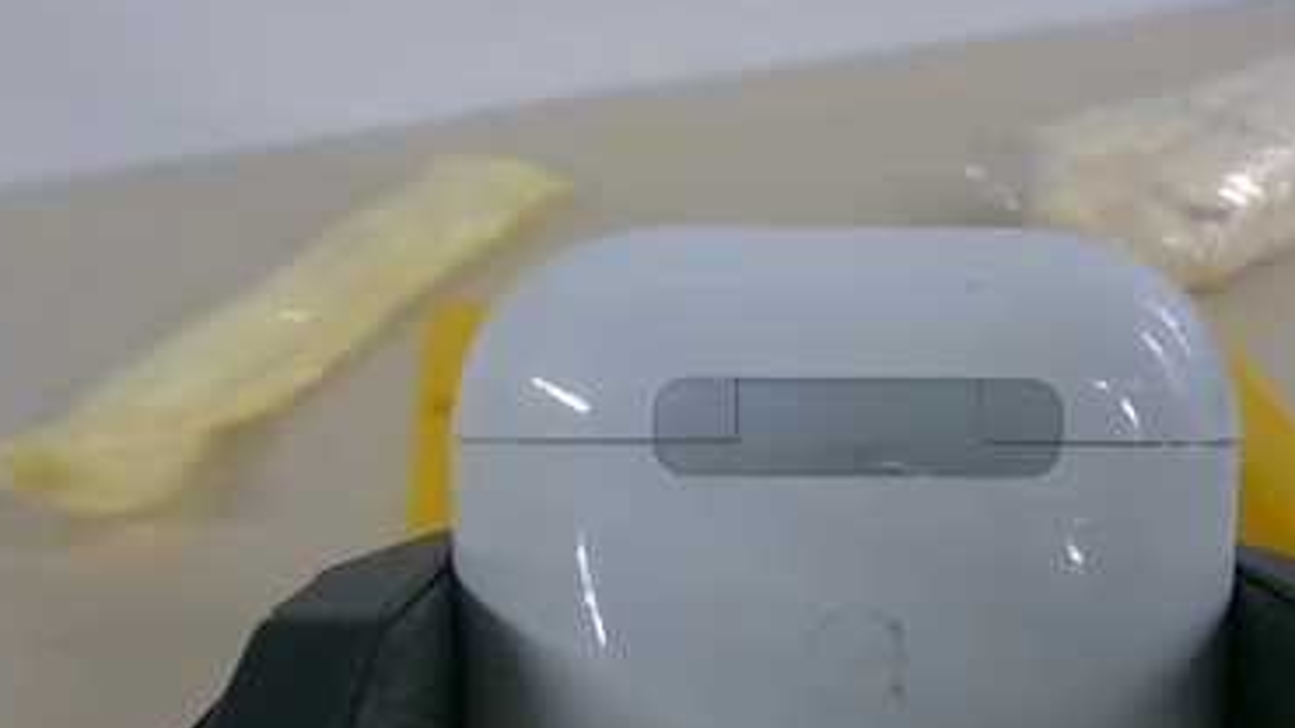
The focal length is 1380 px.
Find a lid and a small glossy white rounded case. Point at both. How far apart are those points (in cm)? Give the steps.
Lid: pixel (995, 348), depth ≈ 8.7 cm
Small glossy white rounded case: pixel (848, 516), depth ≈ 8.6 cm
Difference in the image plane ≈ 1.4 cm
Depth difference = 8.7 - 8.6 = 0.1 cm
Straight-line distance = sqrt(difference in the image plane^2 + depth difference^2) = sqrt(1.4^2 + 0.1^2) = 1.4 cm
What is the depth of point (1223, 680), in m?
0.090
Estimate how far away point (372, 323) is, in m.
0.403
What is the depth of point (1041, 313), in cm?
8.9
